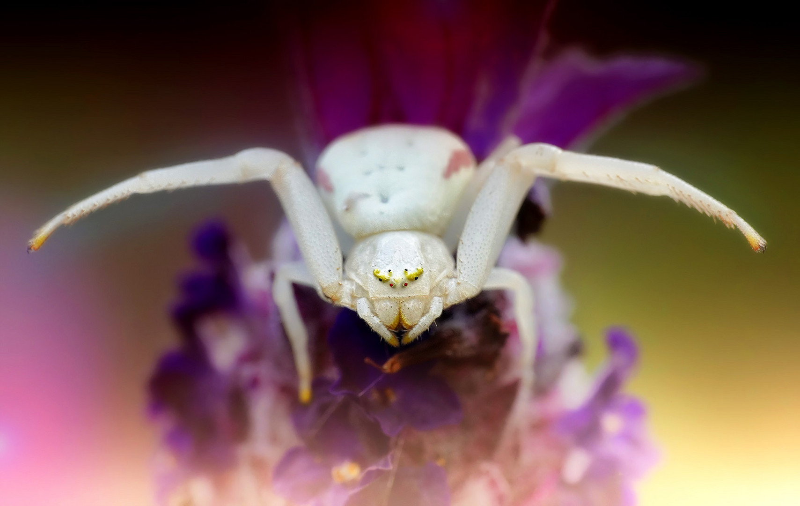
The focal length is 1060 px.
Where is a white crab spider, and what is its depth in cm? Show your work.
Pixel: (403, 226)
Edges: (33, 237), (739, 220)
Apparent size = √((739 − 33)² + (237 − 220)²) = 706 px
True size ≈ 2.2 cm
Depth = focal length × true size ÷ apparent size = 1060 × 2.2 ÷ 706 = 3.3 cm
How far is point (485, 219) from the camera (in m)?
0.032
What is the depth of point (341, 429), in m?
0.036
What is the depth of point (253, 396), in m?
0.039
